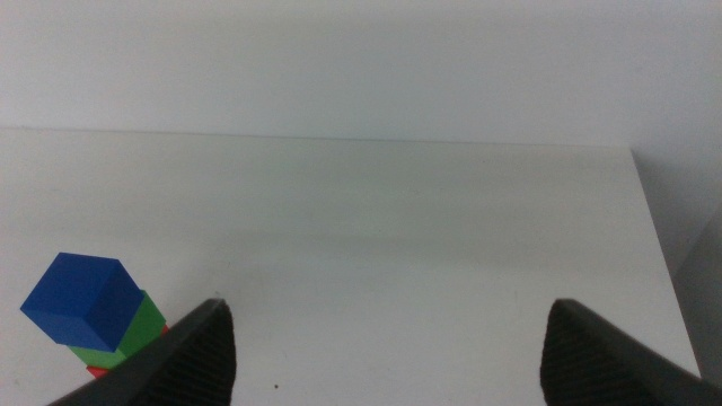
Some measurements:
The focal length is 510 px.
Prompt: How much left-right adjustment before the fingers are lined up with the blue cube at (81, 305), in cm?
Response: 19.9cm to the left

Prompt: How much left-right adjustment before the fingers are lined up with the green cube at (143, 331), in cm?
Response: 18.2cm to the left

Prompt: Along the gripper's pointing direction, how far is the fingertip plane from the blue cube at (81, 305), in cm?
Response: 20.4cm

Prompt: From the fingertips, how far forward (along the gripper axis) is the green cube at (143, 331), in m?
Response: 0.249m

